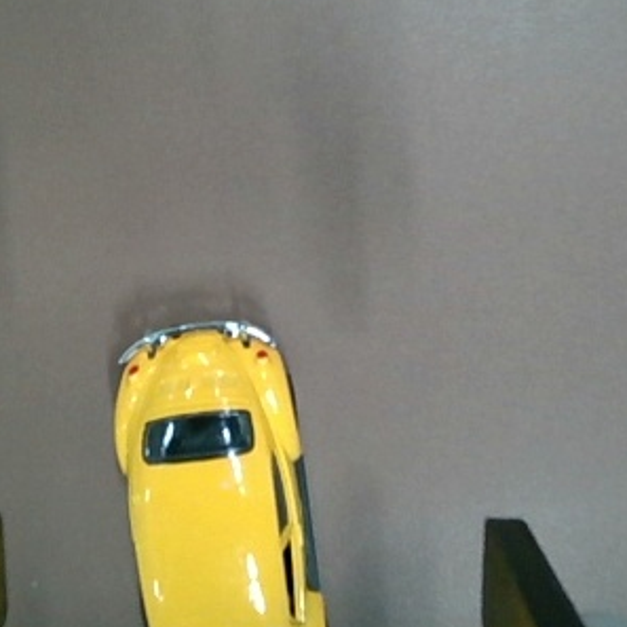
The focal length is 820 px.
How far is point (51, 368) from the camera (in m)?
0.221
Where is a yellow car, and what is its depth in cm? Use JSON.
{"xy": [203, 425], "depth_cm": 19.4}
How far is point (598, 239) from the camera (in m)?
0.219
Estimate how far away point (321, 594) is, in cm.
22.0
